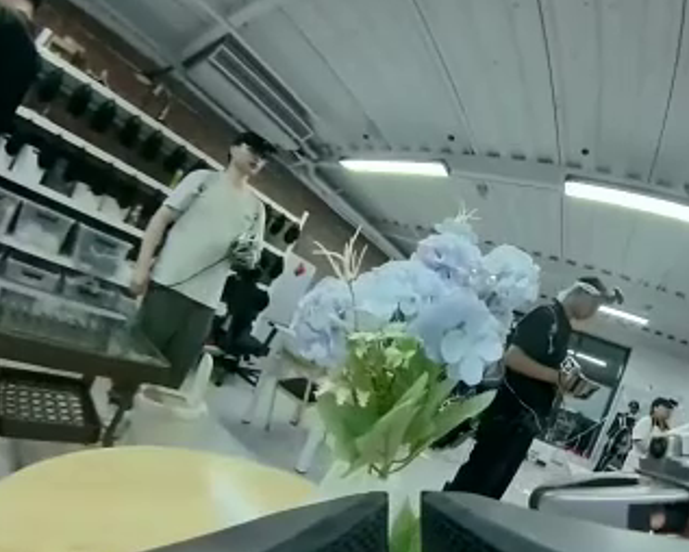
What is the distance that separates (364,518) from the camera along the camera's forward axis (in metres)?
0.081

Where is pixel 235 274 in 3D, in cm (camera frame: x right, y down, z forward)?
(-106.7, -2.5, 325.4)

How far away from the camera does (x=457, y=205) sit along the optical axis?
3970 millimetres

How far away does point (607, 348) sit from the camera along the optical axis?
12.869ft

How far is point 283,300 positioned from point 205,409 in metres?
2.547

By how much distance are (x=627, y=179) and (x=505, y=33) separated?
1.450m

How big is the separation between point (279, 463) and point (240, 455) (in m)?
0.258

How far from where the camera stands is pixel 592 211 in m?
2.620

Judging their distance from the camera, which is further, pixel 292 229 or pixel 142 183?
pixel 292 229

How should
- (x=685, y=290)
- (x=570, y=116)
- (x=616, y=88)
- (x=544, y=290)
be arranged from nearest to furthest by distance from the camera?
1. (x=616, y=88)
2. (x=570, y=116)
3. (x=685, y=290)
4. (x=544, y=290)

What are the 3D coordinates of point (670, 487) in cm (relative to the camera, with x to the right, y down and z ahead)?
(20.9, 13.2, 12.1)

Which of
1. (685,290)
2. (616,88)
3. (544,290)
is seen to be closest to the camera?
(616,88)

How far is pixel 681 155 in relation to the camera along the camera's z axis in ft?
4.880

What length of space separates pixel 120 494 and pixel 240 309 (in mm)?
2836

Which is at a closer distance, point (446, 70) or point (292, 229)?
point (446, 70)

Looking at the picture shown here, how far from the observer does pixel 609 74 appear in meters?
1.437

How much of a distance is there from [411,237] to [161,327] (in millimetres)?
4069

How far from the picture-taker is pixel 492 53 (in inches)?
71.72

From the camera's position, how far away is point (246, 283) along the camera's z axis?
3109 mm

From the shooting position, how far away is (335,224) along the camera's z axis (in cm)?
504.5

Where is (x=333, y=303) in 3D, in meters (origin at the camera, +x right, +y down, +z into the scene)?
(-0.005, 0.012, 0.151)

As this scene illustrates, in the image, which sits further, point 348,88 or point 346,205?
point 346,205

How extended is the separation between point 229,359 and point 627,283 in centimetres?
482.0
